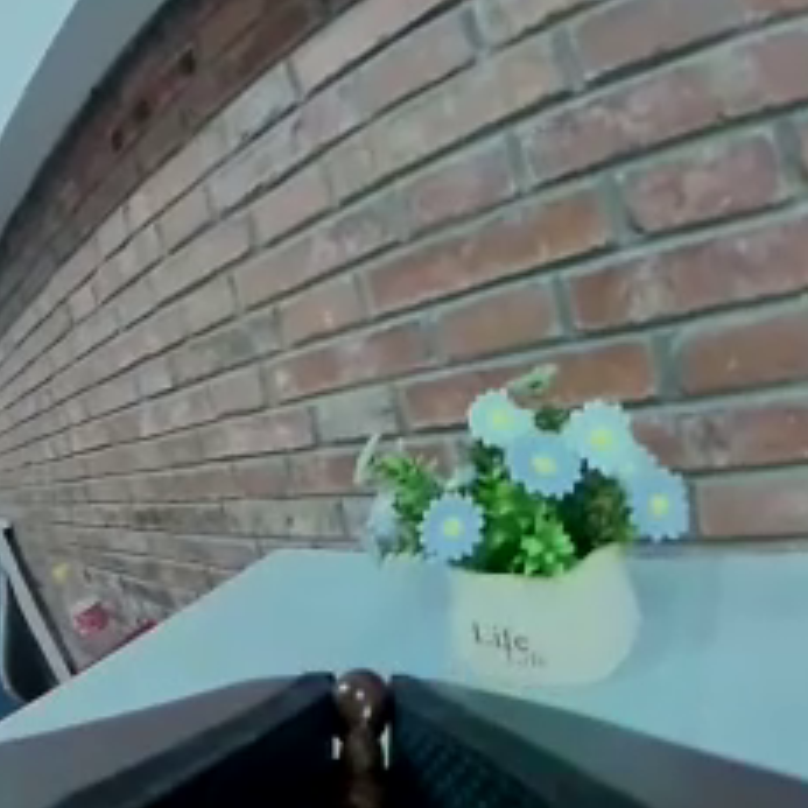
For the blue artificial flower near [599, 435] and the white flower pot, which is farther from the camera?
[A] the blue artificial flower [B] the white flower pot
B
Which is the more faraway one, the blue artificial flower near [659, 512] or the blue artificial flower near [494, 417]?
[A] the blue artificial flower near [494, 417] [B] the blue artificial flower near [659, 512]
A
